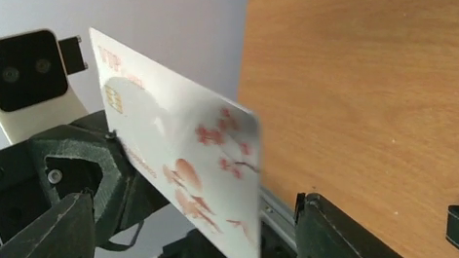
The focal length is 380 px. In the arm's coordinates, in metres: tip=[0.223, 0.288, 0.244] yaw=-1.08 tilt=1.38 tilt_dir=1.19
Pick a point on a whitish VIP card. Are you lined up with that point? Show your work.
Whitish VIP card: at (189, 138)
Spot straight below the gripper: (231, 214)
Offset right in the image ≈ -0.003 m
Offset up in the image ≈ 0.020 m
Image right, in the arm's axes = (cos(yaw), sin(yaw)) = (cos(-1.08), sin(-1.08)) = (0.471, -0.882)
Image up, in the arm's axes = (-sin(yaw), cos(yaw)) = (0.882, 0.471)
Move = offset right * image right + offset up * image up = -0.003 * (0.471, -0.882) + 0.020 * (0.882, 0.471) = (0.016, 0.012) m
Target = tip + move = (0.223, 0.288) + (0.016, 0.012) = (0.239, 0.300) m
Length of the move = sqrt(0.016^2 + 0.012^2) = 0.02000 m
Lined up (within 0.02 m)? 0.02000 >= 0.02, so no
